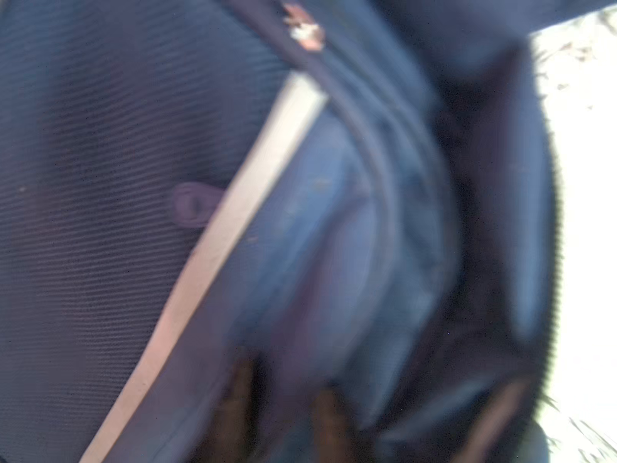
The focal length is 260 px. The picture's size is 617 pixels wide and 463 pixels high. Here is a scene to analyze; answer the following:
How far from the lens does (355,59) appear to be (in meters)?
0.06

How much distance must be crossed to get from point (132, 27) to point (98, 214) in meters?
0.06

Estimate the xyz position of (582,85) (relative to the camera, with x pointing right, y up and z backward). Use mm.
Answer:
(102, 51, -109)

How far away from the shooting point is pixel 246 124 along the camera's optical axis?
0.07m

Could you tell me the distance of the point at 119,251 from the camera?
3.36 inches

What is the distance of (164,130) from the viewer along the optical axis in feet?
0.23

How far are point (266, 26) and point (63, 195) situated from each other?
0.282 ft

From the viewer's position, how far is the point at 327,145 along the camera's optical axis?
0.07 m

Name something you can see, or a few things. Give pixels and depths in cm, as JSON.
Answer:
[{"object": "bag", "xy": [65, 201], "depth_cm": 8.2}]

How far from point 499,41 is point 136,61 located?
105 millimetres

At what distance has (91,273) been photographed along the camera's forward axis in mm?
89

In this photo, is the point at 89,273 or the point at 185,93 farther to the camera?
the point at 89,273

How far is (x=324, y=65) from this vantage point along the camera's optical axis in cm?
6.0

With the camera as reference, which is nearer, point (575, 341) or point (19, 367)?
point (19, 367)

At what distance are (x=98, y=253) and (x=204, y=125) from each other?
62 millimetres

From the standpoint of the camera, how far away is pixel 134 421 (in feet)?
0.33

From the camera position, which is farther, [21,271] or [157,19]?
[21,271]

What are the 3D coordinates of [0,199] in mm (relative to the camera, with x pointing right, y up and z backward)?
(-118, 11, -87)
